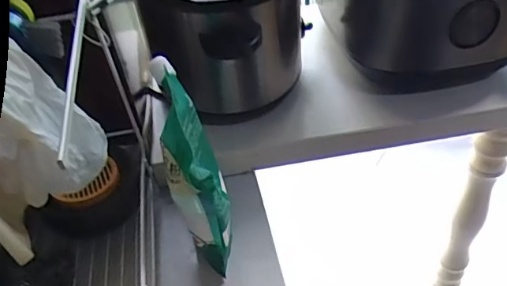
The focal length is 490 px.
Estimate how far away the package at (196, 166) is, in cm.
49.4
